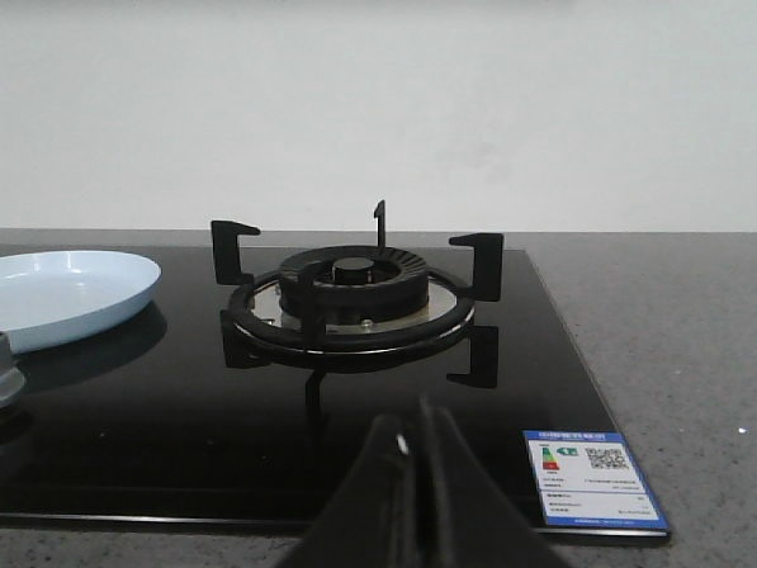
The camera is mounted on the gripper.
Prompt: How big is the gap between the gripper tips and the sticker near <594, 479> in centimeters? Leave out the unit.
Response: 17.6

